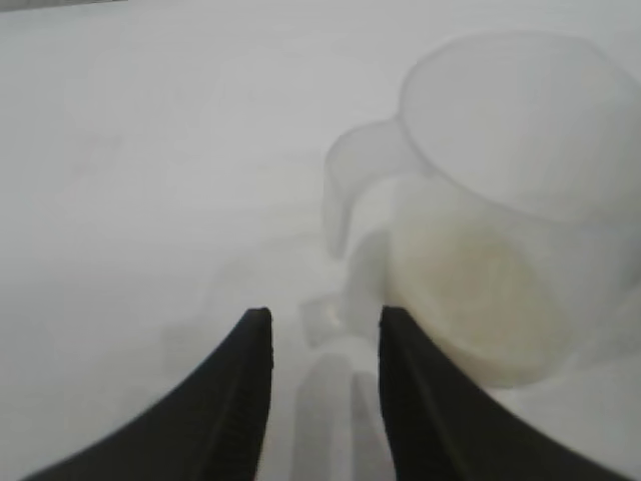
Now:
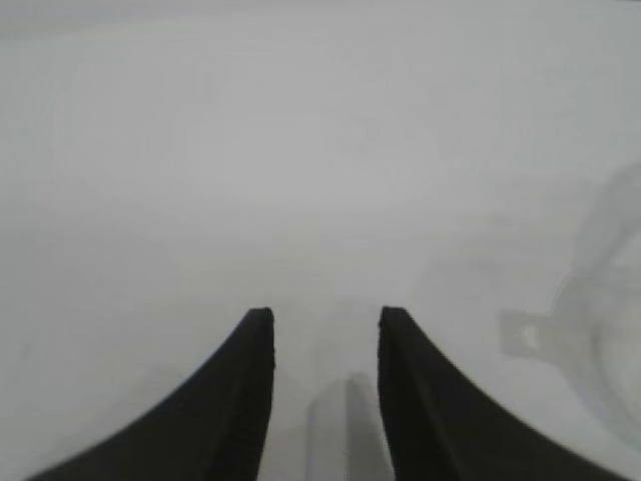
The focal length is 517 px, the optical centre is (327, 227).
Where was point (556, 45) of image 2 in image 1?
[309, 23]
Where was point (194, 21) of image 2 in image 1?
out of view
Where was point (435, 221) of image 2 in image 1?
[194, 222]
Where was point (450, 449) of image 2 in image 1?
on the gripper
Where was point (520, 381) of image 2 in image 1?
[283, 364]
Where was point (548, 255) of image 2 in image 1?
[306, 231]
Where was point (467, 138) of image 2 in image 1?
[225, 130]
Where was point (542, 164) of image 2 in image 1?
[298, 143]
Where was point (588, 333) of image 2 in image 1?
[345, 298]
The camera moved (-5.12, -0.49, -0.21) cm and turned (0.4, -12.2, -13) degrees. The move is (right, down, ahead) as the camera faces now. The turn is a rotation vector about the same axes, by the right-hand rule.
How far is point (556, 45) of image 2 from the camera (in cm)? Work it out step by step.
In image 1: (309, 23)
Lens distortion: small
Corrected for the turn = (309, 23) rotated by (-0.4, 12.2, 13) degrees = (467, 36)
Shift in x = 467 − 556 = -89 px
Pixels from centre = 467 − 327 = 140 px
Depth = (focal length × move right − pixels from centre × move ahead) / shift = (517 × (-5.12) − 140 × (-0.21)) / (-89) = (-2647.04 − (-29.4)) / (-89) = -2617.64 / (-89) = 29.4 cm
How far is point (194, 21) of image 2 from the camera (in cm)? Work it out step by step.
In image 1: out of view, so can't triangulate
Depth by eye ≈ 32.3 cm
